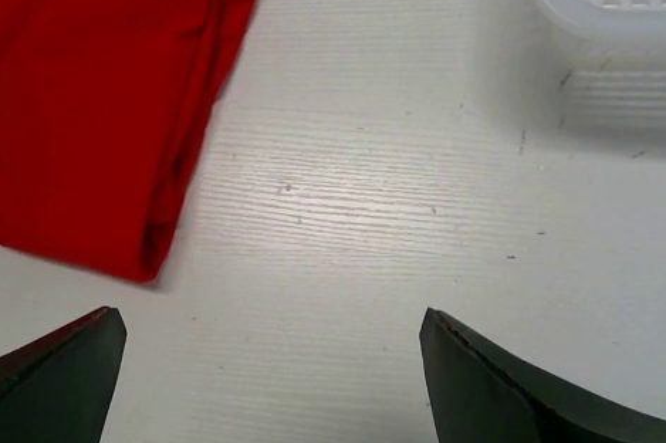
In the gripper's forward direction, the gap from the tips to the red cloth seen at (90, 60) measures 25.5 cm.
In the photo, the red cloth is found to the left of the gripper.
